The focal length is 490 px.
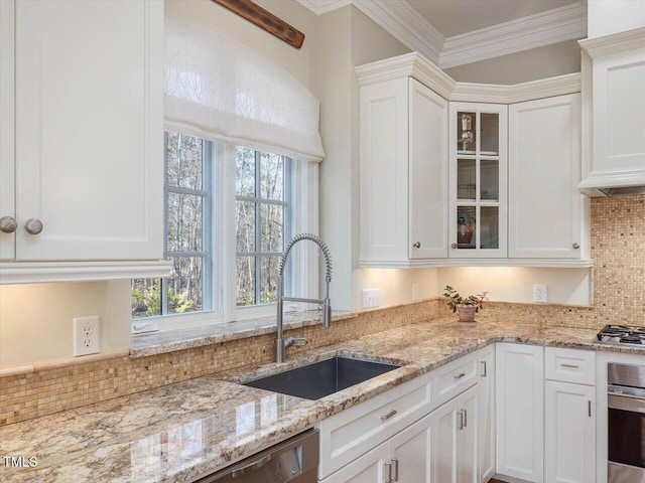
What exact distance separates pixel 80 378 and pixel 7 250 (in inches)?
23.5

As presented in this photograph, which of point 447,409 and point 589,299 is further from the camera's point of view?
point 589,299

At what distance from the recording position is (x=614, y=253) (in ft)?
9.59

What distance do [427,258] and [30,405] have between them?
2.00 m

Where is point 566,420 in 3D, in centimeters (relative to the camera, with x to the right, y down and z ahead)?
(129, 95, 258)

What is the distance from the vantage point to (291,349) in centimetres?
223

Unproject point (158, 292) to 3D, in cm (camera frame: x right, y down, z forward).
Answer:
(-68, 21, 203)

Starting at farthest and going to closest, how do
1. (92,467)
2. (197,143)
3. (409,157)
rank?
(409,157) → (197,143) → (92,467)

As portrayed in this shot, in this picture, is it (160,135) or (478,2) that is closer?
(160,135)

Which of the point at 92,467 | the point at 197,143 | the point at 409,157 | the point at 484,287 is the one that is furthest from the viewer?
the point at 484,287

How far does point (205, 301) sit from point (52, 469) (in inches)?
47.2

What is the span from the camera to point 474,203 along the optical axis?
3041 mm

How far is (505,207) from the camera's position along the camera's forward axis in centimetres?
304

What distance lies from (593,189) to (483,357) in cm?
112

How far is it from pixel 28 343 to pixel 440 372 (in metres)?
1.61

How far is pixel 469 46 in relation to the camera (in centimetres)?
345

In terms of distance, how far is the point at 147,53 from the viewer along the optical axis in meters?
1.32

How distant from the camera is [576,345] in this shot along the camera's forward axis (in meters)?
2.54

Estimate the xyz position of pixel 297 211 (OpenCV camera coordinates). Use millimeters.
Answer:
(-137, -165, 2707)

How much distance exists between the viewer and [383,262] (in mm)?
2631

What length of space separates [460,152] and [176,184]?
176 cm

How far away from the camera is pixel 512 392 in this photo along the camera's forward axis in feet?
8.98
